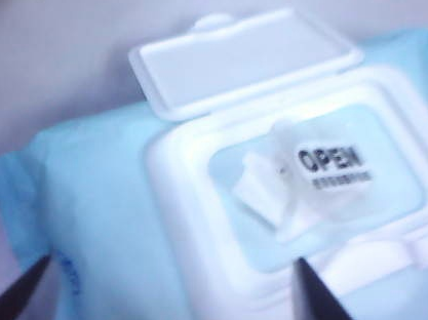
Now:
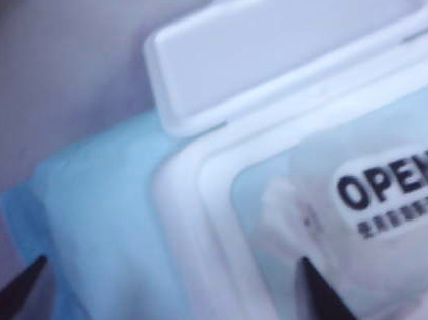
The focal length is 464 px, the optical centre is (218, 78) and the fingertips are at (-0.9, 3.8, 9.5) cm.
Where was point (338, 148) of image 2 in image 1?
[296, 133]
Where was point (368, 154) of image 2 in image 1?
[315, 141]
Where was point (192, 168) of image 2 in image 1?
[182, 143]
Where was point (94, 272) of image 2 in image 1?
[89, 221]
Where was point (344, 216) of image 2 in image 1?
[304, 172]
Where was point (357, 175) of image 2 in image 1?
[310, 151]
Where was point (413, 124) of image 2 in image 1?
[342, 128]
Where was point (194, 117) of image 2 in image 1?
[182, 107]
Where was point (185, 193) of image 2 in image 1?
[175, 161]
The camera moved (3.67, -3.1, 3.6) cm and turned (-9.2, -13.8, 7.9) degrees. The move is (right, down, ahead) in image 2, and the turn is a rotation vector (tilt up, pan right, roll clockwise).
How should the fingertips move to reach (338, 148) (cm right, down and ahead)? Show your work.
Same point in image 1: (296, 133)
Lens distortion: small
Without the rotation = (296, 133) rotated by (9.2, 13.8, -7.9) degrees = (420, 39)
Parallax in y = 39 - 148 = -109 px
Pixels from centre = 39 - 78 = -39 px
Depth = (focal length * move down - pixels from centre * move ahead) / parallax = (464 * (-3.1) - (-39) * 3.6) / (-109) = (-1438.4 - (-140.4)) / (-109) = -1298 / (-109) = 11.9 cm
Right of the camera = (x - centre x) * depth / focal length = (338 - 218) * 11.9 / 464 = 3.1 cm
Down from the camera = (y - centre y) * depth / focal length = (148 - 78) * 11.9 / 464 = 1.8 cm
Offset = (right, down, depth) - fingertips = (3.1, 1.8, 11.9) - (-0.9, 3.8, 9.5) = (4.0, -2.0, 2.4) cm
Would closing now pinch that exact spot? no
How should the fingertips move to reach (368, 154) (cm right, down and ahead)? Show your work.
Same point in image 1: (315, 141)
Lens distortion: small
Without the rotation = (315, 141) rotated by (9.2, 13.8, -7.9) degrees = (442, 45)
Parallax in y = 45 - 154 = -109 px
Pixels from centre = 45 - 78 = -33 px
Depth = (focal length * move down - pixels from centre * move ahead) / parallax = (464 * (-3.1) - (-33) * 3.6) / (-109) = (-1438.4 - (-118.8)) / (-109) = -1319.6 / (-109) = 12.1 cm
Right of the camera = (x - centre x) * depth / focal length = (368 - 218) * 12.1 / 464 = 3.9 cm
Down from the camera = (y - centre y) * depth / focal length = (154 - 78) * 12.1 / 464 = 2.0 cm
Offset = (right, down, depth) - fingertips = (3.9, 2.0, 12.1) - (-0.9, 3.8, 9.5) = (4.8, -1.8, 2.6) cm
Would closing now pinch that exact spot? no
